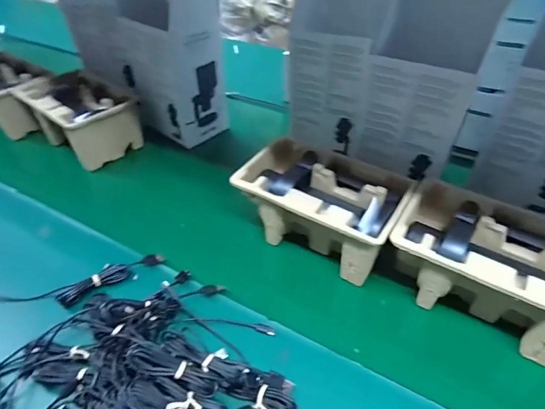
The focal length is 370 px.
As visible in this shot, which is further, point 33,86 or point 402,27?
point 33,86

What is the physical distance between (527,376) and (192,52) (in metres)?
0.69

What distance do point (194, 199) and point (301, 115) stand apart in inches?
14.97

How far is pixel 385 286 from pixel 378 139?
241 millimetres

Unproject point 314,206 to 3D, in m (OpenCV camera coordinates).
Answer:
(0.054, 0.002, 0.482)

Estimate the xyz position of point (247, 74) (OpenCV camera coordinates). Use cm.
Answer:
(-8.2, -42.9, 123.5)

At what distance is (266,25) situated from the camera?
1.53 m

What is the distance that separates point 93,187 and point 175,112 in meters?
0.22

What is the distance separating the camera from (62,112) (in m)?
0.65

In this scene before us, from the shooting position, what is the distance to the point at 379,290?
0.54 m

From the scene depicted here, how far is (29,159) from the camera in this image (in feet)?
2.63

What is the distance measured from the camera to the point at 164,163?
0.84 metres

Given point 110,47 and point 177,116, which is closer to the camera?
point 177,116

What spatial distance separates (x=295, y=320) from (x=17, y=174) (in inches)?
26.68

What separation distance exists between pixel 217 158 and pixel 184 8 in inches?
13.93

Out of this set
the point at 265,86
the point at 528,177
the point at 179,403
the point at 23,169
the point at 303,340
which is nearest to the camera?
the point at 179,403

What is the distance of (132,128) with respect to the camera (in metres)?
0.73

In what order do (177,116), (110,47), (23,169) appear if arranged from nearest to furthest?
(177,116)
(23,169)
(110,47)

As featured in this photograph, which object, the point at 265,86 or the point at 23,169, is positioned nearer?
the point at 23,169

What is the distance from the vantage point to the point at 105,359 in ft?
1.21

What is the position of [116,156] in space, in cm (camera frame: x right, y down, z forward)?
(-30.7, -9.5, 73.6)

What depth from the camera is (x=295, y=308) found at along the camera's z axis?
581 millimetres

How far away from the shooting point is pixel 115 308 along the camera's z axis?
1.426 feet
